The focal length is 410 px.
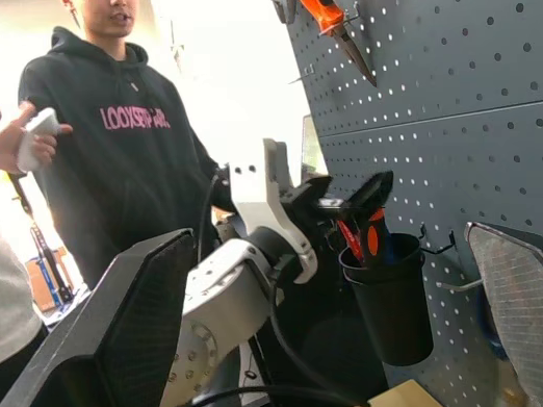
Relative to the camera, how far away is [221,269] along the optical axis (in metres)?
0.284

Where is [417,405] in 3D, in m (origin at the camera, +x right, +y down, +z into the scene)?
(0.204, 0.282, 0.556)

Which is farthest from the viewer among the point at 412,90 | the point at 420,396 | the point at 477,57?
the point at 420,396

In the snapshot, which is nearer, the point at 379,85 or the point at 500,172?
the point at 500,172

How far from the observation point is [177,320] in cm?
9.0

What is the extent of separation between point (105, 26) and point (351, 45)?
710 millimetres

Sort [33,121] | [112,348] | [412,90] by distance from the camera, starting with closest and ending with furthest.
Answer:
[112,348] → [412,90] → [33,121]

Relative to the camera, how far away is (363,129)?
1.814ft

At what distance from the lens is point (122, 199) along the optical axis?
92.6cm

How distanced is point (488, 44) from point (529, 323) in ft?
0.923

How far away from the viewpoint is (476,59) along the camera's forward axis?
0.309m

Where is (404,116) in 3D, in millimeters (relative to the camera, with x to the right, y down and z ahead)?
(145, -95, 438)

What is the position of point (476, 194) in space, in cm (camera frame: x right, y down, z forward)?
(18.7, -0.8, 36.2)

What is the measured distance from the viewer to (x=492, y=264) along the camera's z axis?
0.092 metres

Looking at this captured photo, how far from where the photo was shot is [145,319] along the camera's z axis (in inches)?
2.93

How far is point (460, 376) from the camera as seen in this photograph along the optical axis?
548 millimetres

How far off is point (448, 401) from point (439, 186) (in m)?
0.384

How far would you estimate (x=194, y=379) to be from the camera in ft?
0.862

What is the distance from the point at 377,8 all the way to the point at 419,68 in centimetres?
8.9

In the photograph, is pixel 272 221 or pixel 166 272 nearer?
pixel 166 272

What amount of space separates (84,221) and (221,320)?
2.457 ft

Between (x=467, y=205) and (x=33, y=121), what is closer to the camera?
(x=467, y=205)

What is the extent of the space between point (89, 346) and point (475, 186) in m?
0.369
